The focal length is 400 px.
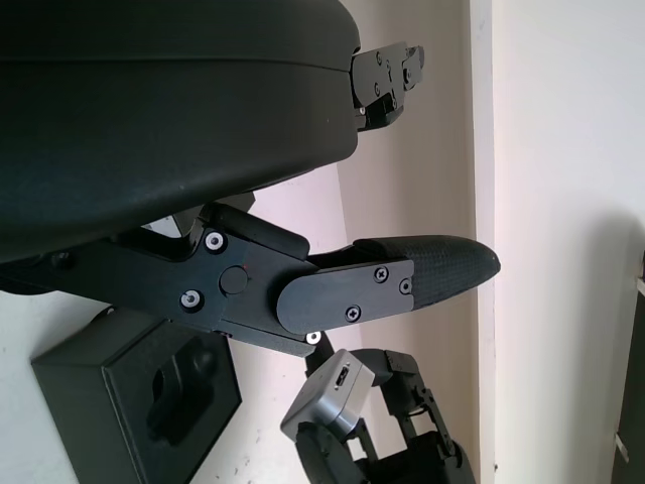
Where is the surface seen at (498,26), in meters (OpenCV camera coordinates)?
(0.192, -0.231, 0.427)

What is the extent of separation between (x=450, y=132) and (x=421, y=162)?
0.053 metres

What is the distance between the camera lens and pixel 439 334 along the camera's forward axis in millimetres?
571

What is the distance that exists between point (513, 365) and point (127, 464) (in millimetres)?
562

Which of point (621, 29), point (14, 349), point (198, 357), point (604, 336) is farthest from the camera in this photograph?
point (604, 336)

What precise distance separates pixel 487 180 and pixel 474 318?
187 millimetres

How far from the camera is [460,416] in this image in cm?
60.5

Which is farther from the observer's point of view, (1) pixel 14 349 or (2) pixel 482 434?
(2) pixel 482 434

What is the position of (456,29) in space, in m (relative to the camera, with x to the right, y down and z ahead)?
(0.140, -0.218, 0.408)

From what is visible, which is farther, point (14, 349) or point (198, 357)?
point (198, 357)

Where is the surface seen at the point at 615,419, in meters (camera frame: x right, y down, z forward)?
(0.440, 0.272, 0.588)

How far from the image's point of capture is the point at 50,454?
0.491 ft

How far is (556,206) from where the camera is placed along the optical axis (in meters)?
0.488

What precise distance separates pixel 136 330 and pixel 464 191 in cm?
41.4

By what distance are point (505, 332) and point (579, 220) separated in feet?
0.587

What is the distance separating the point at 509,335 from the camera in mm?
555

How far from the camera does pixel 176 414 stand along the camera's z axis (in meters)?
0.177

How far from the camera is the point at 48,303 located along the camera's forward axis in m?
0.151

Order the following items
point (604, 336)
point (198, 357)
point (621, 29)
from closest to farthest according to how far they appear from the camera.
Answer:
point (198, 357), point (621, 29), point (604, 336)

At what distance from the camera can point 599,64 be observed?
1.418ft

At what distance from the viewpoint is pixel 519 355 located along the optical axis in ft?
1.850

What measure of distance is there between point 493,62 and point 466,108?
0.221ft

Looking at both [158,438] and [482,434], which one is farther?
[482,434]
